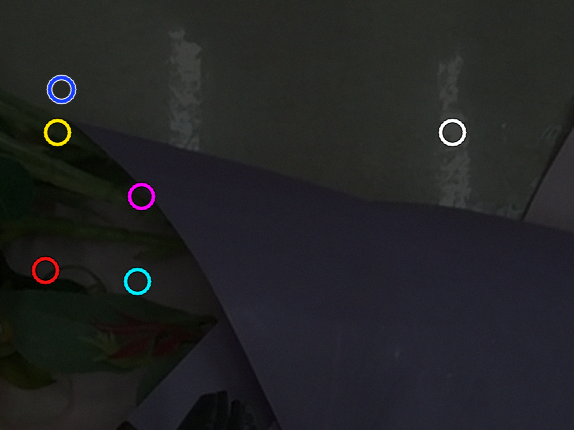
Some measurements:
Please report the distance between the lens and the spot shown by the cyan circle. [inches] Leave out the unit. 9.9
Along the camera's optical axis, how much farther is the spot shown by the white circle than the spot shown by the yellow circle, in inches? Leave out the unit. 1.9
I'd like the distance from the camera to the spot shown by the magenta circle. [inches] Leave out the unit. 8.6
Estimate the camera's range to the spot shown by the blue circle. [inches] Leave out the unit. 10.0
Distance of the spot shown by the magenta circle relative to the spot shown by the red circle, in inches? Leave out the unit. 2.3
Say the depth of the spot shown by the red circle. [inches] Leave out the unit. 9.8
